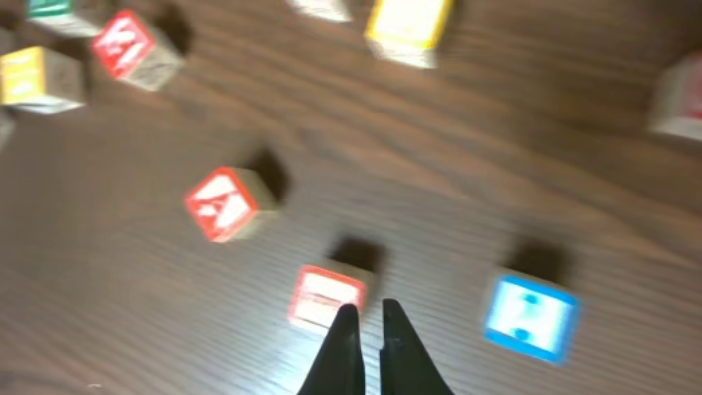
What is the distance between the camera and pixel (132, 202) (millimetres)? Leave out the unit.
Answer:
273
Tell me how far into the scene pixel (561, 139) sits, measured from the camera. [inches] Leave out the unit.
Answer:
8.4
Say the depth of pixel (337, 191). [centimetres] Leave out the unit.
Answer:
24.2
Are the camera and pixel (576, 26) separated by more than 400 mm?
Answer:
no
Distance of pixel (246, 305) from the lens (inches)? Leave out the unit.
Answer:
9.9
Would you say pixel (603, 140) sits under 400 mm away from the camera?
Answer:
yes
